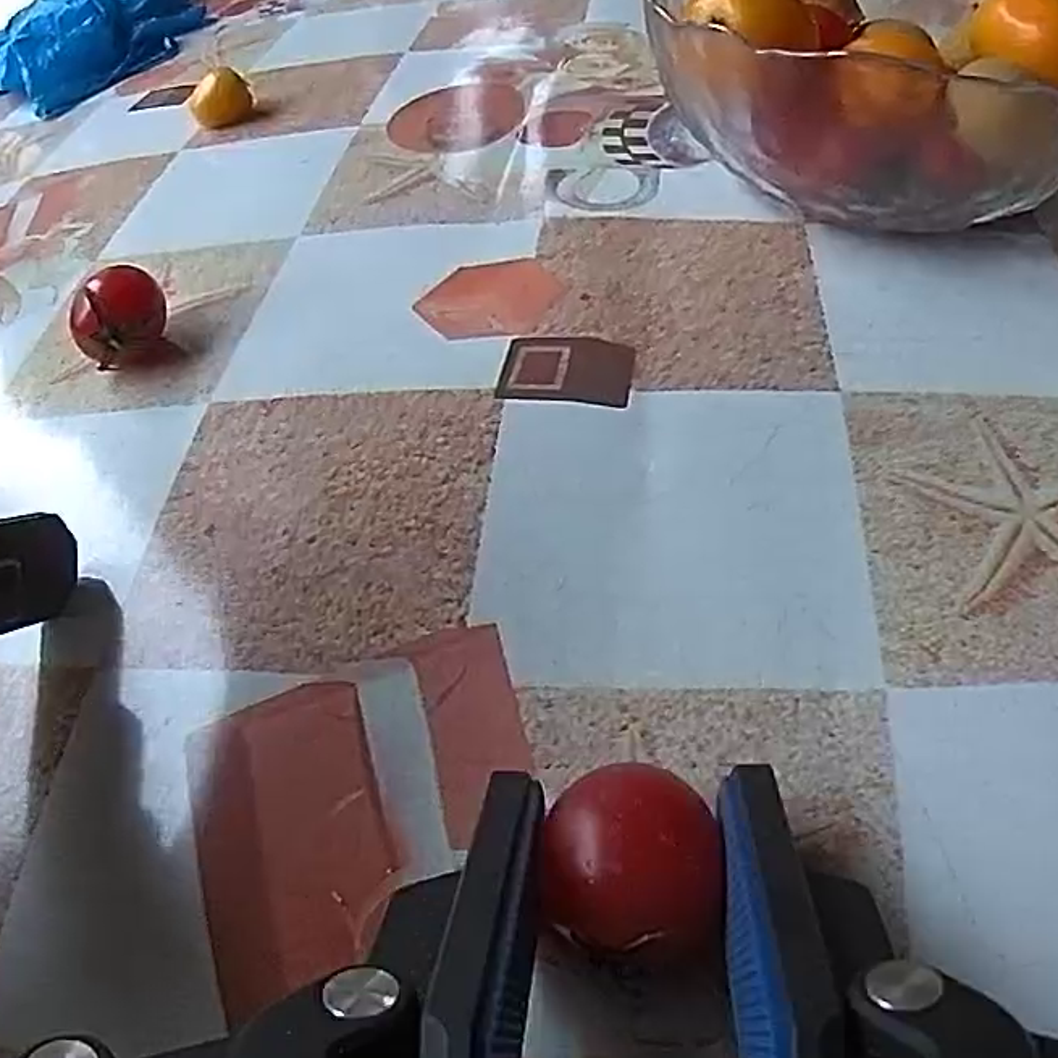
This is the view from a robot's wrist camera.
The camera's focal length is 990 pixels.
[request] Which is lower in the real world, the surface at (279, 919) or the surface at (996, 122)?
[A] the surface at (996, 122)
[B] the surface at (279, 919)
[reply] B
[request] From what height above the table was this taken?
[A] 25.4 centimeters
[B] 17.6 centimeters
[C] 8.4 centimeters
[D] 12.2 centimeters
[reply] D
